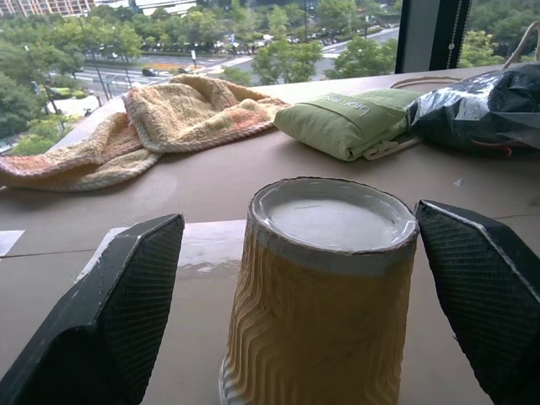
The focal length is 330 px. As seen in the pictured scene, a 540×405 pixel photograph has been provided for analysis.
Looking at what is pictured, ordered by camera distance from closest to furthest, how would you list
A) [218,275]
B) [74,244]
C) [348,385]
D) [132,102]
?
[348,385] → [218,275] → [74,244] → [132,102]

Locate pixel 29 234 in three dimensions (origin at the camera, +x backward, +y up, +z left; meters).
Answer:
(-0.255, -0.026, 0.186)

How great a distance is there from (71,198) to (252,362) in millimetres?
273

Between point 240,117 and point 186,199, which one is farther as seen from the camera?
point 240,117

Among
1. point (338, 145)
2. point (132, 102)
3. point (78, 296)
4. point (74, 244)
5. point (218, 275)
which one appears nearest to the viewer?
point (78, 296)

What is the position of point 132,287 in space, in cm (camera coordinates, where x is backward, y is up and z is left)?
(-6.6, -1.7, 2.7)

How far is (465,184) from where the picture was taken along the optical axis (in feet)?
0.857

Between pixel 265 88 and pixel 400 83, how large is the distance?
21.5cm

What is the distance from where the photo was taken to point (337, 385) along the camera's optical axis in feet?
0.288

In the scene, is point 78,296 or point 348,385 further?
point 348,385

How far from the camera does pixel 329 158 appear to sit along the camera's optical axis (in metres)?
0.321

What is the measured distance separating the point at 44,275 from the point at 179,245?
168 millimetres

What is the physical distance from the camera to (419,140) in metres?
0.333

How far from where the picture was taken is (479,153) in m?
0.304

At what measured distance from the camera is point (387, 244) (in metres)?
0.082

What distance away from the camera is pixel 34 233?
25.7 cm

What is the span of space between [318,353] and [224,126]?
0.340 metres

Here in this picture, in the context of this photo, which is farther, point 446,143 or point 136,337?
point 446,143

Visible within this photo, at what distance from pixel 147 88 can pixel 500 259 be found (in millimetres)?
450

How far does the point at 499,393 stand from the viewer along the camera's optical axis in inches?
2.52

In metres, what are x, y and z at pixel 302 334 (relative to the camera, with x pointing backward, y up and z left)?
(-0.086, -0.034, -0.008)

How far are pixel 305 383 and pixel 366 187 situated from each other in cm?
6.0

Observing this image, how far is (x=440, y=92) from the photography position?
0.316m
